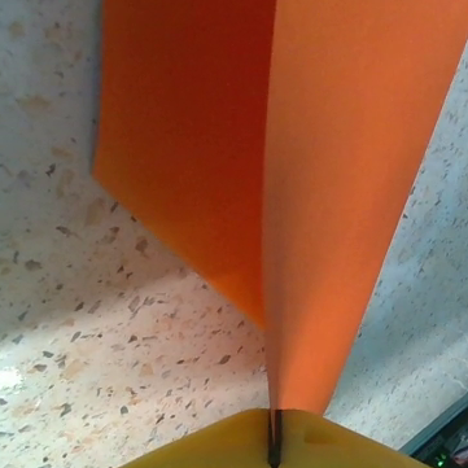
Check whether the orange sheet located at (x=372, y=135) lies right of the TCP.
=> yes
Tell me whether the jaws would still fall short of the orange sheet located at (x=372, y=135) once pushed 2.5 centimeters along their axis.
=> yes
